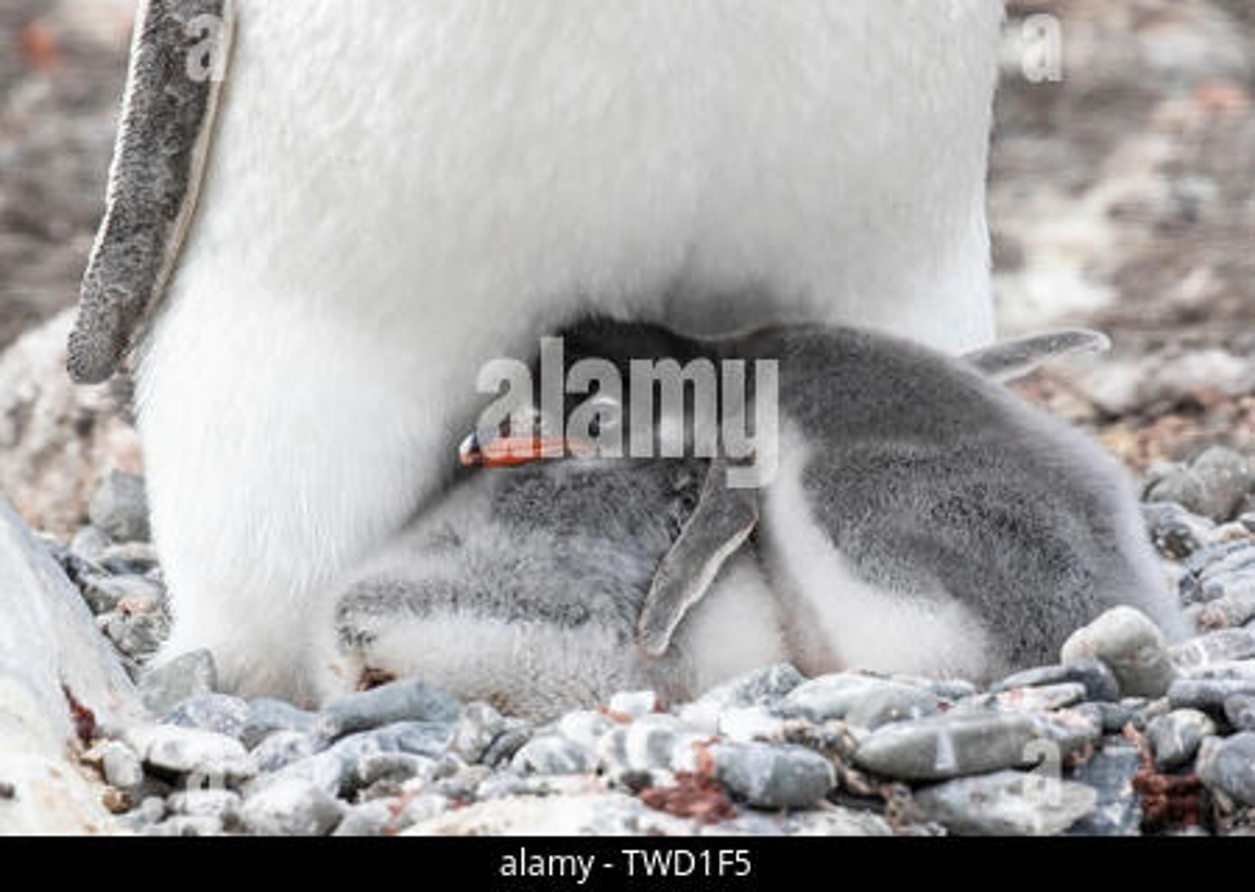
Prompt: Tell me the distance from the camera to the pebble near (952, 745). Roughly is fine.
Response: 1.3 m

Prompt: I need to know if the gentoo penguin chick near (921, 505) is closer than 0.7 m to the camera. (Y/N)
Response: N

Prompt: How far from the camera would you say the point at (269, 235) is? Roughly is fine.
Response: 1.5 m

